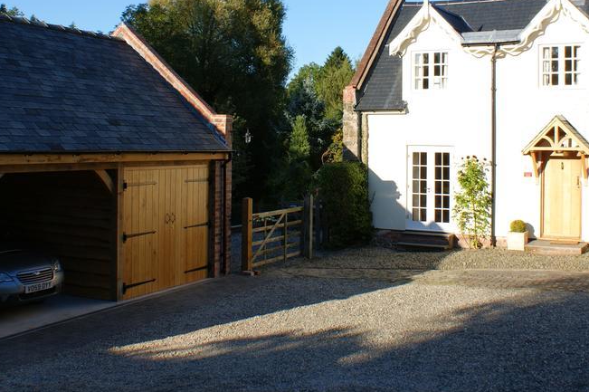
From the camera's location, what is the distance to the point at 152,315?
1206cm

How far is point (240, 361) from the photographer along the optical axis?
8.95 metres

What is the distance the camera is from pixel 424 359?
27.9 feet

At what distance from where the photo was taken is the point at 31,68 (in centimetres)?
1293

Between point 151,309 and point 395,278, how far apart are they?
564 cm

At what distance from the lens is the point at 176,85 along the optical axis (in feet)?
52.6

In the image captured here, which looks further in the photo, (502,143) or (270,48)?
(270,48)

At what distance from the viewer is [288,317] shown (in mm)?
11575

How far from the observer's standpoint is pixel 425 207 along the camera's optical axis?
64.9 ft

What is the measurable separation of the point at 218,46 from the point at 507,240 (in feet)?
73.3

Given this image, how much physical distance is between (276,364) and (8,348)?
425 centimetres

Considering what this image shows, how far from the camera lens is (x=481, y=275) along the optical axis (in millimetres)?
15095

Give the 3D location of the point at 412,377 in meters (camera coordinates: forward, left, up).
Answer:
(7.72, -1.41, -2.16)

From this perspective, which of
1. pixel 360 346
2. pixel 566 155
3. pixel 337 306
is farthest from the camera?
pixel 566 155

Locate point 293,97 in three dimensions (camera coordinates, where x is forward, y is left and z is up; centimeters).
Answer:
(3654, 4, 561)

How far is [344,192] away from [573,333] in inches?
408

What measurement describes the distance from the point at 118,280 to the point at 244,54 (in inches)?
1002

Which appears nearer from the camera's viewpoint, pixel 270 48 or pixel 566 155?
pixel 566 155

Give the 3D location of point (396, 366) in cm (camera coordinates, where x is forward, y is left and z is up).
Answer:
(827, -131, -217)

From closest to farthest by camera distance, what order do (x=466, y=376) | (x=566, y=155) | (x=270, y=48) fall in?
(x=466, y=376) → (x=566, y=155) → (x=270, y=48)

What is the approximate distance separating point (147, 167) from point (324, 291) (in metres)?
4.44

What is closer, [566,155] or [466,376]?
[466,376]

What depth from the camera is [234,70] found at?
3623 cm
